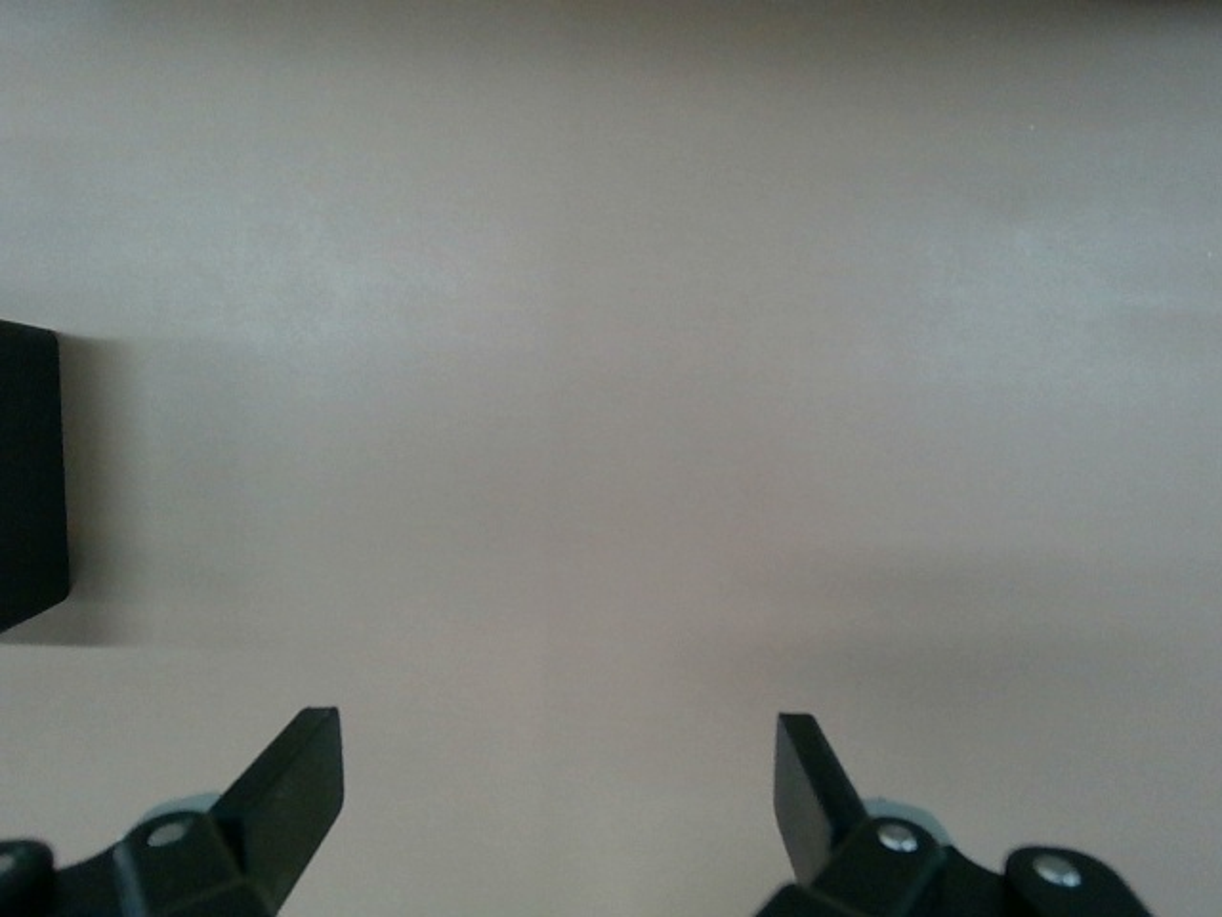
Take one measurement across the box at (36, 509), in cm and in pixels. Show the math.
True size ≈ 21.8 cm
Opposite edges: (36, 327), (36, 616)
Apparent size = 616 - 327 = 289 px
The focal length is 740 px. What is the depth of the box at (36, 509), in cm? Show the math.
Depth = focal length * true size / apparent size = 740 * 21.8 / 289 = 55.8 cm
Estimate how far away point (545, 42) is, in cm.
55.4
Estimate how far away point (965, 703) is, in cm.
60.0
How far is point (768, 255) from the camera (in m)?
0.568
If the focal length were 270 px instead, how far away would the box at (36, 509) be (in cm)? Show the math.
Depth = focal length * true size / apparent size = 270 * 21.8 / 289 = 20.4 cm
